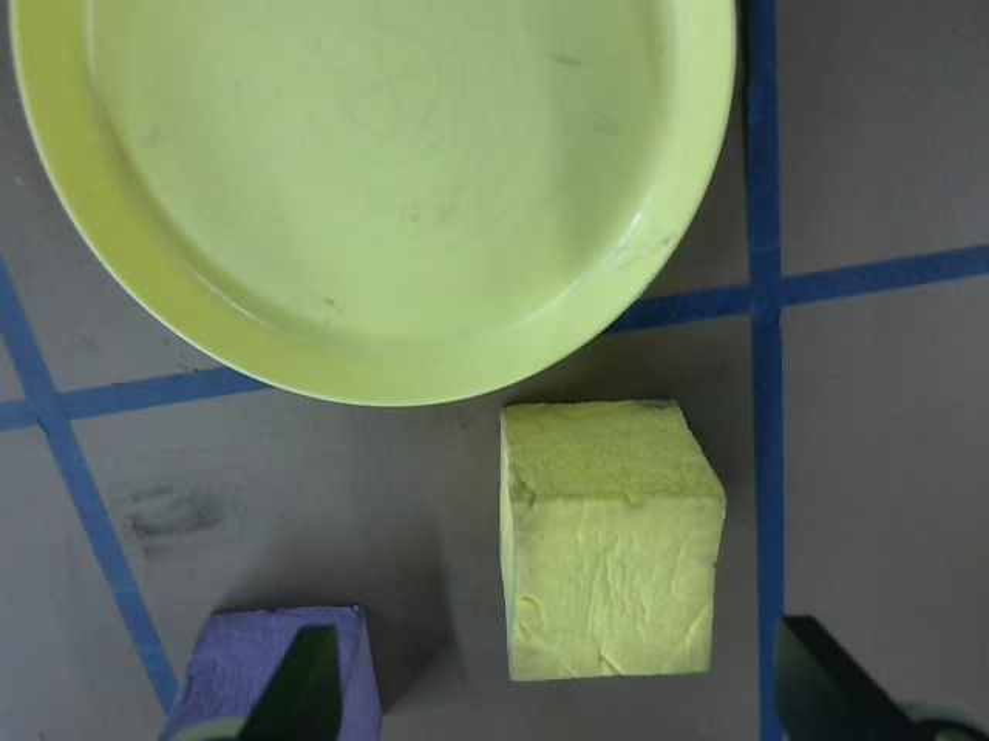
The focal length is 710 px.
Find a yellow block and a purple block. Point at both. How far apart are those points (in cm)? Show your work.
Yellow block: at (611, 541), depth ≈ 19.0 cm
Purple block: at (240, 656), depth ≈ 24.5 cm
Offset in the image plane ≈ 13.0 cm
Depth offset = 24.5 − 19.0 = 5.5 cm
Total distance = √(offset in the image plane² + depth offset²) = √(13.0² + 5.5²) = 14.1 cm
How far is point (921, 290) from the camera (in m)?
0.23
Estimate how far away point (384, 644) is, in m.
0.28
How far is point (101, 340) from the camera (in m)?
0.23
